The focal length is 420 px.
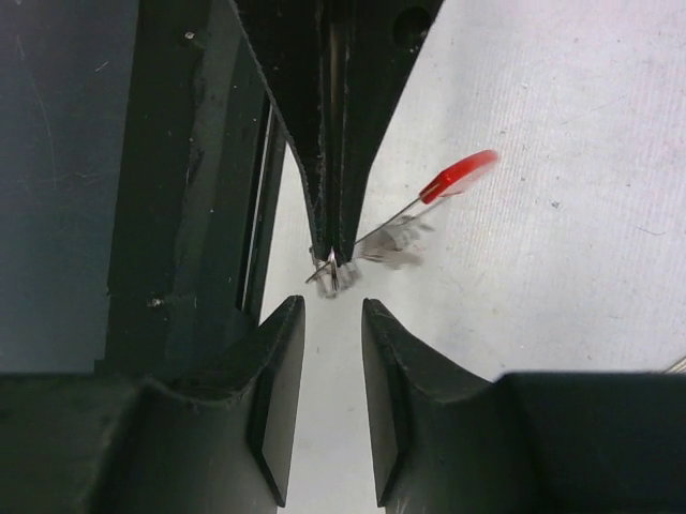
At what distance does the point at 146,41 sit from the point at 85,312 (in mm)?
264

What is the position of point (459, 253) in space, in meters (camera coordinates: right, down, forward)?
(0.095, -0.002, 0.338)

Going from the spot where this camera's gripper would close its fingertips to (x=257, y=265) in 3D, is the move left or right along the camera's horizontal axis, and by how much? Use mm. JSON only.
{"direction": "left", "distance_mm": 71}

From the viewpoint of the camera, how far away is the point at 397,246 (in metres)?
0.35

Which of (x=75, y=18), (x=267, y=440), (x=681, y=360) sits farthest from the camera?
(x=75, y=18)

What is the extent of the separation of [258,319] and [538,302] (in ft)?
0.77

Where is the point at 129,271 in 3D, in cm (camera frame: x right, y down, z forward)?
(-20.0, 1.5, 39.8)

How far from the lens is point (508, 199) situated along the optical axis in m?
0.33

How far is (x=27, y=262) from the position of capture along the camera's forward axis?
422 mm

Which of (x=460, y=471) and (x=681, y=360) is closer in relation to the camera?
(x=460, y=471)

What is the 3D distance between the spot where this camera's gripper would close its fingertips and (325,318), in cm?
21.6

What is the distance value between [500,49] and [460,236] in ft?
0.48

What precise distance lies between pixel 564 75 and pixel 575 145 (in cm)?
5.3

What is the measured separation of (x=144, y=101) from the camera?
0.39 m

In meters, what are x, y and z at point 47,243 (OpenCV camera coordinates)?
(-0.292, -0.012, 0.416)

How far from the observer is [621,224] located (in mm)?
313

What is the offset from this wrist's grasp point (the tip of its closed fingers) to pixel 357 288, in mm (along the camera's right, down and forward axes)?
(17, 9, 206)

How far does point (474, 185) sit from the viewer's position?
33.3 centimetres

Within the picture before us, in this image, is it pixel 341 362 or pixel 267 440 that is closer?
pixel 267 440

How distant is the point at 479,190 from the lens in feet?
1.09

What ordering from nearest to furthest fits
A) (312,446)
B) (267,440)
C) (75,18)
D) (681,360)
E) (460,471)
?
(460,471)
(267,440)
(681,360)
(312,446)
(75,18)

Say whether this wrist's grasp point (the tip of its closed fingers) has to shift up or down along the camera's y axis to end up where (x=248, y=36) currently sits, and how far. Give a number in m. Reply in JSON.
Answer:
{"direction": "up", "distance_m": 0.064}

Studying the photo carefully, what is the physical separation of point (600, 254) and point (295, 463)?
1.006ft

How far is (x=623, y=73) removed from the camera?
308 mm

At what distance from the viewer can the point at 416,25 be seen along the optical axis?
8.8cm

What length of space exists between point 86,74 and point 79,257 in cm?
17.6

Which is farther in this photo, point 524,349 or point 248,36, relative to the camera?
point 524,349
